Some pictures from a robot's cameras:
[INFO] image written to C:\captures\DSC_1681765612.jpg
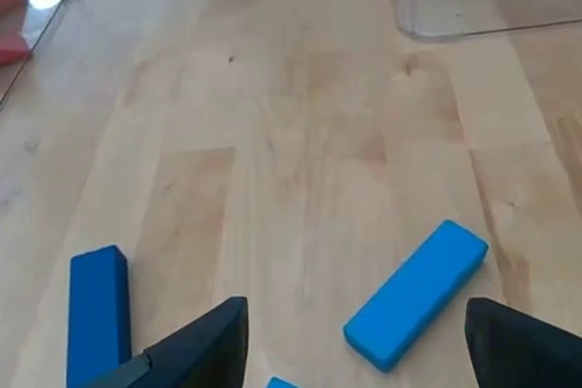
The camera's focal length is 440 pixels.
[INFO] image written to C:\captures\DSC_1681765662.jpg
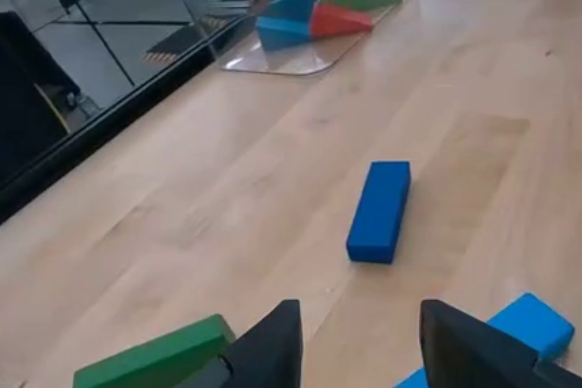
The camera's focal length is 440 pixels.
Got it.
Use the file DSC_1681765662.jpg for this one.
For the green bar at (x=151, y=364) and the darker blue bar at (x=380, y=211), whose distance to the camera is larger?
darker blue bar

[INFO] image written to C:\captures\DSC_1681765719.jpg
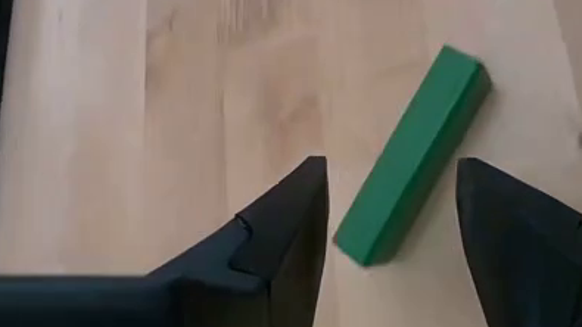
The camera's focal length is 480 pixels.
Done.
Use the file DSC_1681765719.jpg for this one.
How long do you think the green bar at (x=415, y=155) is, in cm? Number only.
7.4

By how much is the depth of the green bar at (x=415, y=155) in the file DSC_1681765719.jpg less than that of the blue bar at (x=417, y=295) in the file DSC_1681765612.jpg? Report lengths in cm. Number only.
4.3

